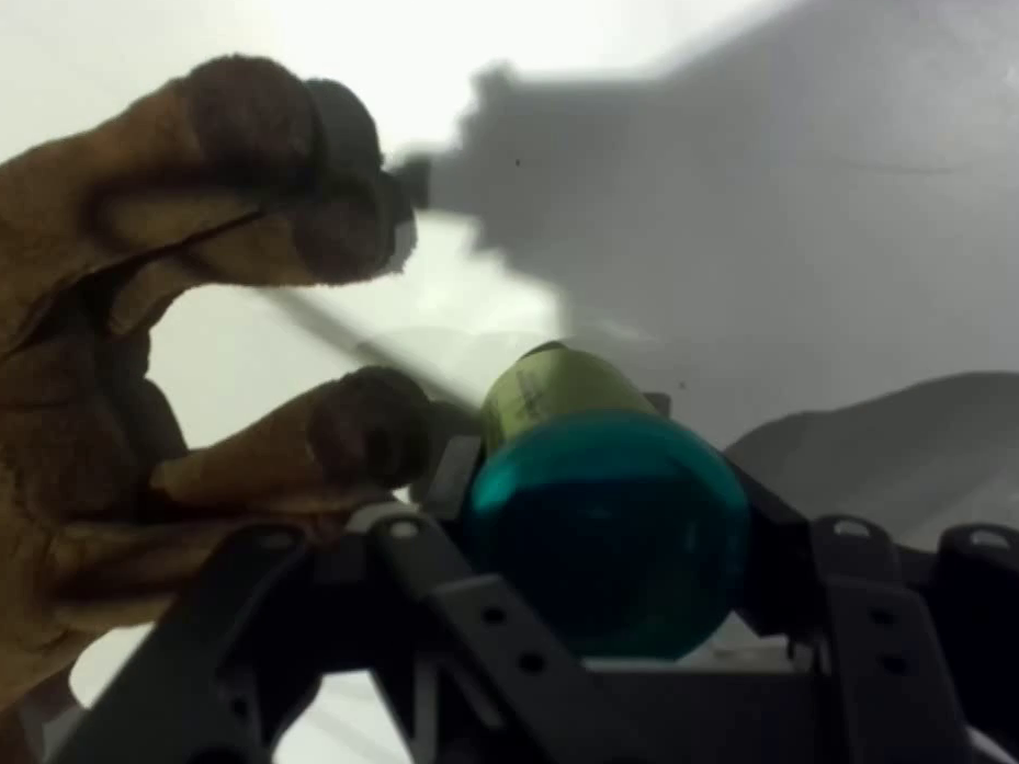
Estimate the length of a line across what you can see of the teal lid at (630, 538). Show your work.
Real size ≈ 4.7 cm
Opposite edges: (518, 438), (722, 621)
Size in pixels = sqrt((722 - 518)^2 + (621 - 438)^2) = 274 px
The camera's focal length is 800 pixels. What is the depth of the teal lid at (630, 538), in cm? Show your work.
Distance from the camera = focal length * real size / size in pixels = 800 * 4.7 / 274 = 13.7 cm
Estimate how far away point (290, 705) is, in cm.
11.6
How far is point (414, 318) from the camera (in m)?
0.202
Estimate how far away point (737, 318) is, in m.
0.192
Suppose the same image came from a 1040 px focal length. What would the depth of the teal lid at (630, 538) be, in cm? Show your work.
Distance from the camera = focal length * real size / size in pixels = 1040 * 4.7 / 274 = 17.8 cm
